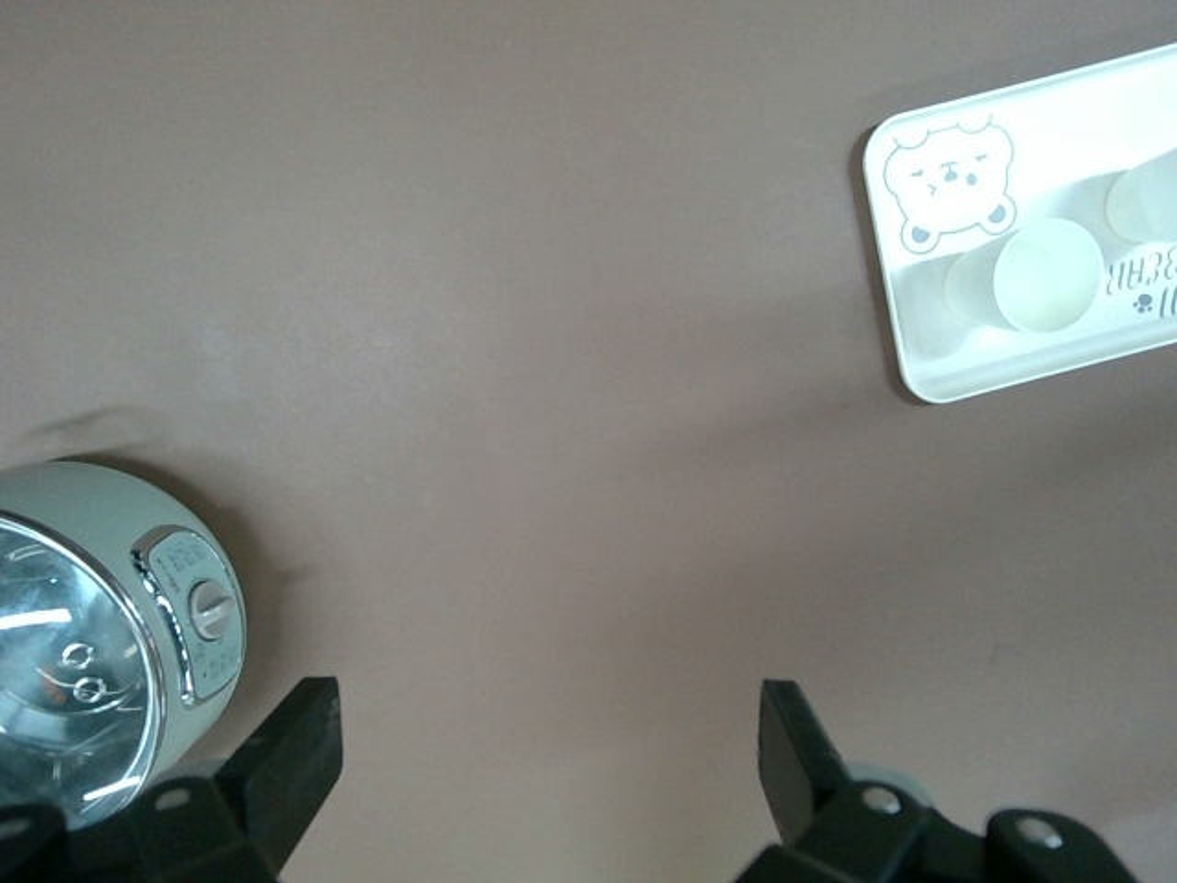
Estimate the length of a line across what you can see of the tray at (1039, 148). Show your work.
Real span ≈ 22.3 cm
Edges: (1008, 89), (1078, 367)
Span in the image = sqrt((1078 - 1008)^2 + (367 - 89)^2) = 287 px
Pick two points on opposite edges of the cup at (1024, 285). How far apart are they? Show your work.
Real span ≈ 6.8 cm
Edges: (1024, 229), (1024, 330)
Span in the image = 330 - 229 = 101 px
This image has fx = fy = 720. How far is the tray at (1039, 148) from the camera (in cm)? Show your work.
Distance from the camera = focal length * real span / span in the image = 720 * 22.3 / 287 = 55.9 cm
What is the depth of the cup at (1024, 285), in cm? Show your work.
Distance from the camera = focal length * real span / span in the image = 720 * 6.8 / 101 = 48.5 cm
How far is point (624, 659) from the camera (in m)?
0.593
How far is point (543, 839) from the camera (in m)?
0.614
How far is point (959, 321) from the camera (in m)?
0.560
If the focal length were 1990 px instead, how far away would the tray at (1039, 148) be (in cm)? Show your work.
Distance from the camera = focal length * real span / span in the image = 1990 * 22.3 / 287 = 154.6 cm
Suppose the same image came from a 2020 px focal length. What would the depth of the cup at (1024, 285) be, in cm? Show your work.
Distance from the camera = focal length * real span / span in the image = 2020 * 6.8 / 101 = 136.0 cm
